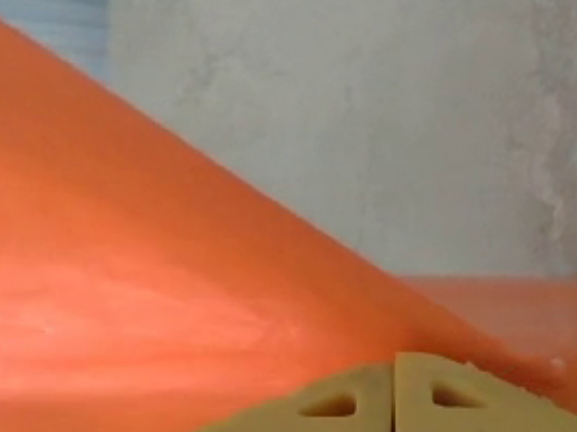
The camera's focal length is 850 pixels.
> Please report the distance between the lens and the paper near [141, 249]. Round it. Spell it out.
Ten centimetres.
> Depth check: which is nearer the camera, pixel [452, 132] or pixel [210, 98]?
Pixel [452, 132].
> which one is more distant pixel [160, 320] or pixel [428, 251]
Pixel [428, 251].
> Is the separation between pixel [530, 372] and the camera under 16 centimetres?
Yes.
